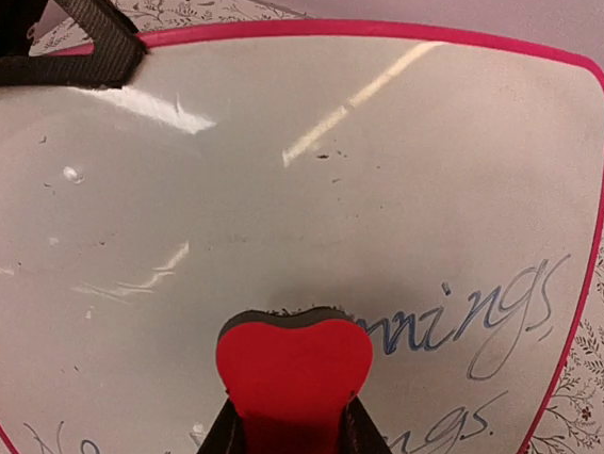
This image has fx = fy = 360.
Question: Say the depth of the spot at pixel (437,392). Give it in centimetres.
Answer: 16.3

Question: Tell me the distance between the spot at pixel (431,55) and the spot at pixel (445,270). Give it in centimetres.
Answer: 8.4

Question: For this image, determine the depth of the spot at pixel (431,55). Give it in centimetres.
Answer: 11.5

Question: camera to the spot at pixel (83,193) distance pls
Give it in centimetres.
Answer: 11.4

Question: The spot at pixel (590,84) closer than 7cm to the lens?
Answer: no

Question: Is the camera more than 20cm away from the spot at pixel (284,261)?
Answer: no

